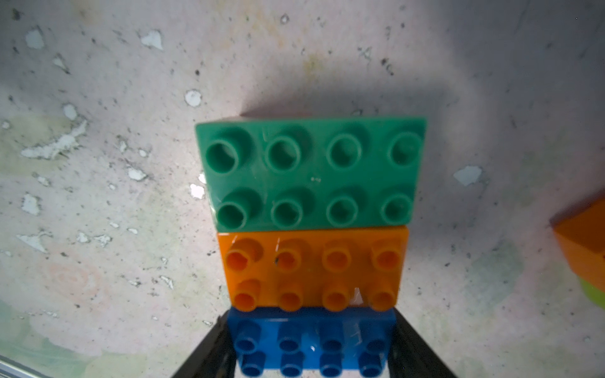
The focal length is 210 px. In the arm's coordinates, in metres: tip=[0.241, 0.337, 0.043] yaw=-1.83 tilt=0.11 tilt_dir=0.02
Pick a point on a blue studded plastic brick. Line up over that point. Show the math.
Blue studded plastic brick: at (312, 337)
Where the gripper would land: (306, 315)
Error right in the image: about 0.002 m
Error up in the image: about 0.003 m
Image right, in the arm's axes = (cos(yaw), sin(yaw)) = (cos(-1.83), sin(-1.83)) = (-0.256, -0.967)
Image up, in the arm's axes = (-sin(yaw), cos(yaw)) = (0.967, -0.256)
Move = error right * image right + error up * image up = 0.002 * (-0.256, -0.967) + 0.003 * (0.967, -0.256) = (0.002, -0.003) m
New position = tip + move = (0.241, 0.337) + (0.002, -0.003) = (0.243, 0.334) m
Distance to move = sqrt(0.002^2 + (-0.003)^2) = 0.004 m
Lined up before the move (within 0.02 m)? 0.004 < 0.02, so yes
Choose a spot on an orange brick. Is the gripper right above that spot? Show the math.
Orange brick: at (288, 271)
Where the gripper would land: (306, 315)
Error right in the image: about -0.006 m
Error up in the image: about 0.034 m
Image right, in the arm's axes = (cos(yaw), sin(yaw)) = (cos(-1.83), sin(-1.83)) = (-0.256, -0.967)
Image up, in the arm's axes = (-sin(yaw), cos(yaw)) = (0.967, -0.256)
Move = error right * image right + error up * image up = -0.006 * (-0.256, -0.967) + 0.034 * (0.967, -0.256) = (0.034, -0.003) m
New position = tip + move = (0.241, 0.337) + (0.034, -0.003) = (0.275, 0.334) m
Distance to move = sqrt(0.034^2 + (-0.003)^2) = 0.034 m
Lined up (within 0.02 m)? 0.034 >= 0.02, so no
